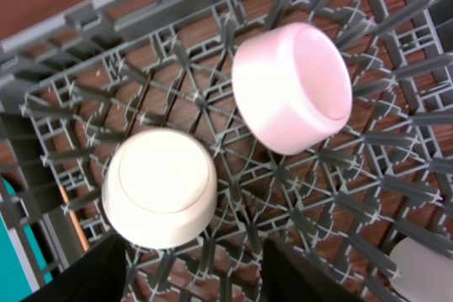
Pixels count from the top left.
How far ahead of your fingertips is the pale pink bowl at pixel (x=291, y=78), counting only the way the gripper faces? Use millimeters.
132 millimeters forward.
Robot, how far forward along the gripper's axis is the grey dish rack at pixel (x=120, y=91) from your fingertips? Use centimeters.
About 26.5 centimeters, forward only.
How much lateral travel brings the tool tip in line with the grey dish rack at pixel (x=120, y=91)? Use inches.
3.6 inches to the left.
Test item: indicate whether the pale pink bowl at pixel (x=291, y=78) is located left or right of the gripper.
I'm going with right.
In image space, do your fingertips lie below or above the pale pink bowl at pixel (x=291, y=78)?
In the picture, the fingertips are below the pale pink bowl at pixel (x=291, y=78).
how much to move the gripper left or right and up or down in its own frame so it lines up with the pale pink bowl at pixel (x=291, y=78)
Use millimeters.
Go 72 millimeters to the right and 36 millimeters up.
